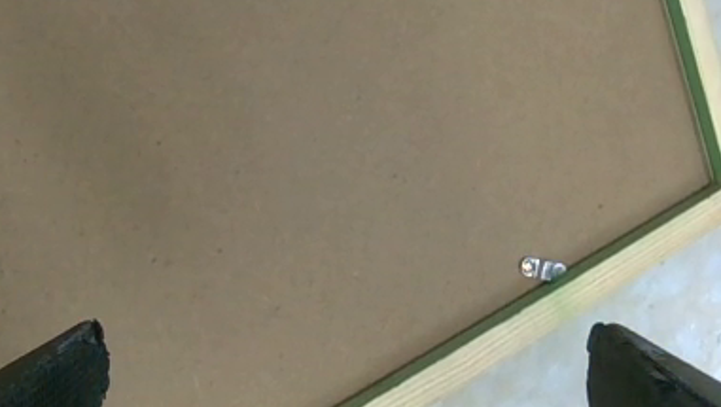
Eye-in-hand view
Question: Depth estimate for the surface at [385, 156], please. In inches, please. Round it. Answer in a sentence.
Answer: The depth is 12 inches.

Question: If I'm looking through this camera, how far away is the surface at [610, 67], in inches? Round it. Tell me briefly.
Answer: Close to 14 inches.

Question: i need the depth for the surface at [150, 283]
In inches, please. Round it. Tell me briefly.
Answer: 11 inches.

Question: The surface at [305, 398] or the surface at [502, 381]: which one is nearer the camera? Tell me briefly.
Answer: The surface at [305, 398], it seems.

